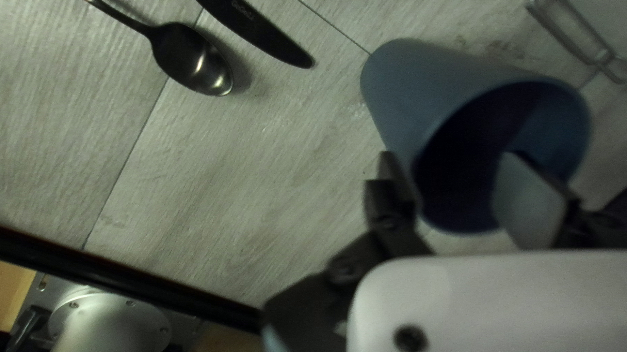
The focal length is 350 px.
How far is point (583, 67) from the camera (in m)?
0.308
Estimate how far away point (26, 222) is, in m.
0.323
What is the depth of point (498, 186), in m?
0.155
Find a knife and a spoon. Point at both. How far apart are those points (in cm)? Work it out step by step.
Knife: at (262, 33), depth ≈ 26.0 cm
Spoon: at (188, 56), depth ≈ 25.2 cm
Offset in the image plane ≈ 5.6 cm
Depth offset = 26.0 − 25.2 = 0.8 cm
Total distance = √(offset in the image plane² + depth offset²) = √(5.6² + 0.8²) = 5.7 cm
